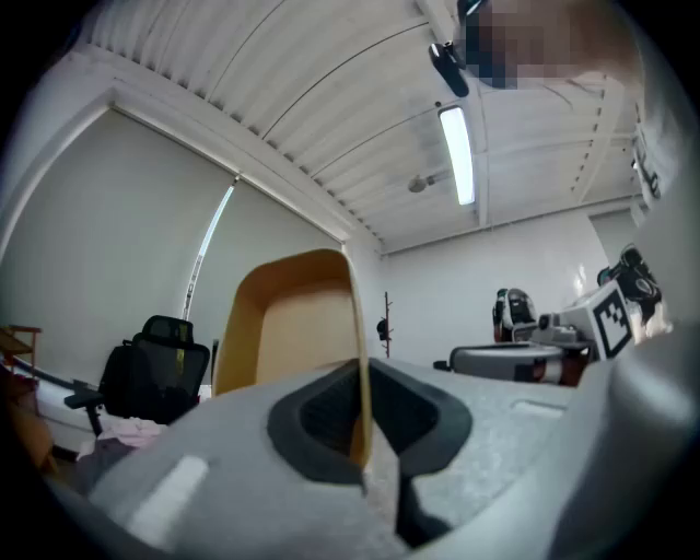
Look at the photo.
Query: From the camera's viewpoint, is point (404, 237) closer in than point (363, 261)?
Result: No.
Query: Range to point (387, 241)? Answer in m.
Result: About 3.36 meters.
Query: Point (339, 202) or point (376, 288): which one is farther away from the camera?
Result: Point (376, 288).
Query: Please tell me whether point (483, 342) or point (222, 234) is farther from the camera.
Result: Point (483, 342).
